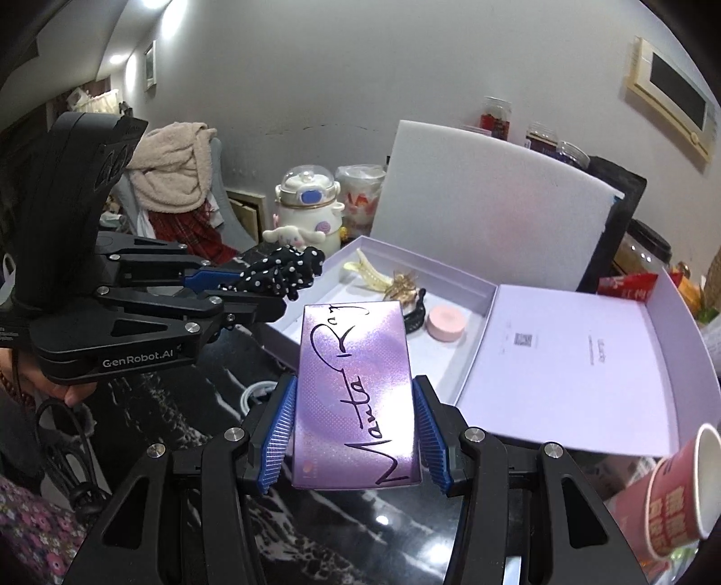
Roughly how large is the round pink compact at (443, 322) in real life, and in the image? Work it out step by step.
Real span ≈ 4.9 cm
Edge pixels: (427, 317), (464, 329)
Span in pixels = √((464 − 427)² + (329 − 317)²) = 39 px
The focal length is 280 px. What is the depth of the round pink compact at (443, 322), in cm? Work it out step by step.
Distance from the camera = focal length × real span ÷ span in pixels = 280 × 4.9 ÷ 39 = 35.2 cm
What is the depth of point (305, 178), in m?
0.342
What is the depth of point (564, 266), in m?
0.277
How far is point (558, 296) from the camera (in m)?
0.277
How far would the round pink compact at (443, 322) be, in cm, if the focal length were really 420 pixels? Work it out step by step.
Distance from the camera = focal length × real span ÷ span in pixels = 420 × 4.9 ÷ 39 = 52.8 cm
